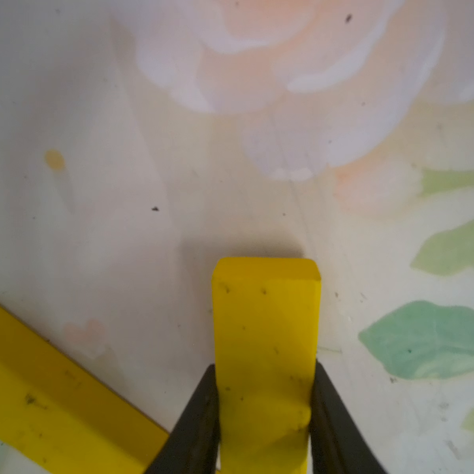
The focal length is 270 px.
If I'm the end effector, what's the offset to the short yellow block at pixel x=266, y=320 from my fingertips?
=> 0 cm left, 3 cm up and 1 cm back.
